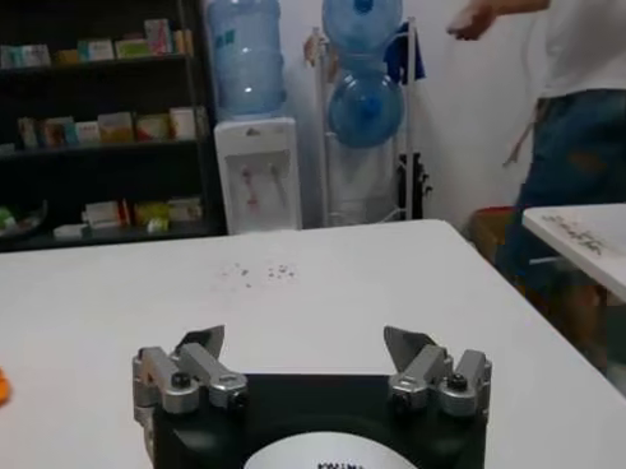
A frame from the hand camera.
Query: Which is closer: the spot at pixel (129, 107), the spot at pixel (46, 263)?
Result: the spot at pixel (46, 263)
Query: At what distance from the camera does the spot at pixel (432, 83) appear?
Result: 188.2cm
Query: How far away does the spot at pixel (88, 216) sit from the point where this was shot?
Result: 183.1cm
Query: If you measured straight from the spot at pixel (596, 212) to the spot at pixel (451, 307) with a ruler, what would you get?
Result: 30.6cm
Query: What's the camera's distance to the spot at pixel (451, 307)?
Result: 48.7cm
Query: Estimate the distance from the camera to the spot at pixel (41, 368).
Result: 41.9cm
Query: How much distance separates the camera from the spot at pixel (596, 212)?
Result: 62.4cm
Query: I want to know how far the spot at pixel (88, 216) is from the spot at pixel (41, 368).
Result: 160.8cm
